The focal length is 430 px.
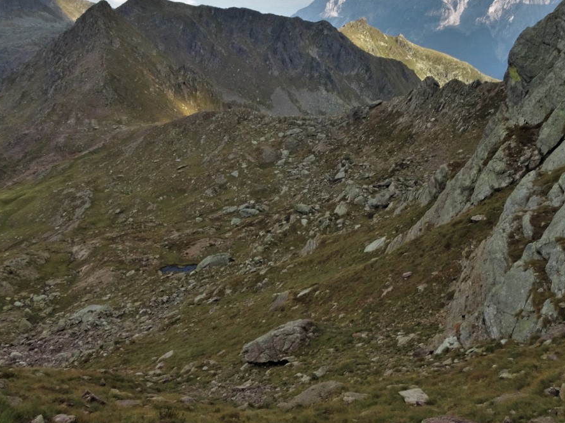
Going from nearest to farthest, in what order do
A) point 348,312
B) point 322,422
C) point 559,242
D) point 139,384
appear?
point 322,422 → point 559,242 → point 139,384 → point 348,312

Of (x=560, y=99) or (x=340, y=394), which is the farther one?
(x=560, y=99)

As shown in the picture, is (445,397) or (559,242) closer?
(445,397)

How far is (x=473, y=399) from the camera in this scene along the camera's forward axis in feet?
58.8

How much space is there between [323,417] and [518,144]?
98.2 ft

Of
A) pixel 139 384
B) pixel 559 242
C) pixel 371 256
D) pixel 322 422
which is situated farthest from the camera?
pixel 371 256

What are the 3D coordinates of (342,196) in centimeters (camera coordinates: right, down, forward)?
(880, -230, 6246)

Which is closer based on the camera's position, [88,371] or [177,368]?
[88,371]

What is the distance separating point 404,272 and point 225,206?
1968 inches

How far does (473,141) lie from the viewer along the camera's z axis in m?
60.2

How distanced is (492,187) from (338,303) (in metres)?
16.3

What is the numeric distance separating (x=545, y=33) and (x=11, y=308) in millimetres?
68291

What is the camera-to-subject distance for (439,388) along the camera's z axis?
19953 mm

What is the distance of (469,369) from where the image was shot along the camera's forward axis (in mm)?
21085

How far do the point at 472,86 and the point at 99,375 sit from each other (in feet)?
227

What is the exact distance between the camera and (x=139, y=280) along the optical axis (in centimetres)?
5853

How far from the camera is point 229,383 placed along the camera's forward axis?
29160 mm

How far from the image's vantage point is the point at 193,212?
79449 mm

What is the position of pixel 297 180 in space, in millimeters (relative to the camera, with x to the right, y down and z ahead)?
(2829, -5919, 78728)

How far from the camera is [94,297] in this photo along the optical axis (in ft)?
184

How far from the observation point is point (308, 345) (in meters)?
30.3

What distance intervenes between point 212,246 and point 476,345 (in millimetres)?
46273

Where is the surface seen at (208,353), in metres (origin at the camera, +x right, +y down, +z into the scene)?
(-5.78, 11.09, 35.12)
